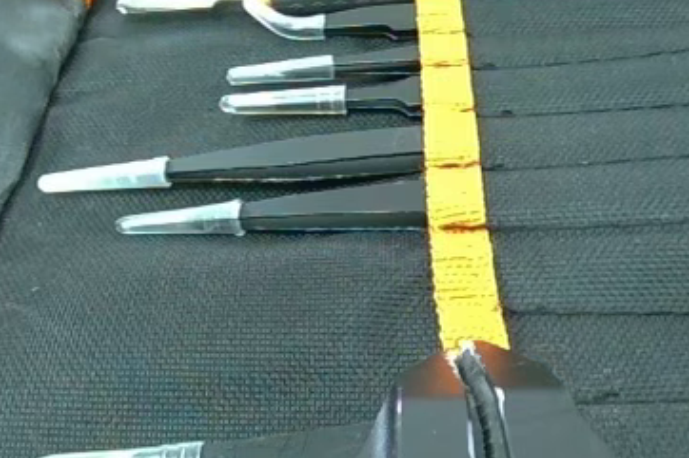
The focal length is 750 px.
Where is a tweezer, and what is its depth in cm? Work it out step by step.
Location: (375, 152)
Edges: (39, 187), (421, 149)
Size in the image = √((421 − 39)² + (187 − 149)²) = 384 px
Actual size ≈ 7.7 cm
Distance = focal length × actual size ÷ size in the image = 750 × 7.7 ÷ 384 = 15.0 cm
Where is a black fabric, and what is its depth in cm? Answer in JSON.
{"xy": [670, 240], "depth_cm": 12.7}
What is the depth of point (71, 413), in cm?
11.6
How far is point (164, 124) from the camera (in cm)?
16.1
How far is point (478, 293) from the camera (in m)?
0.122
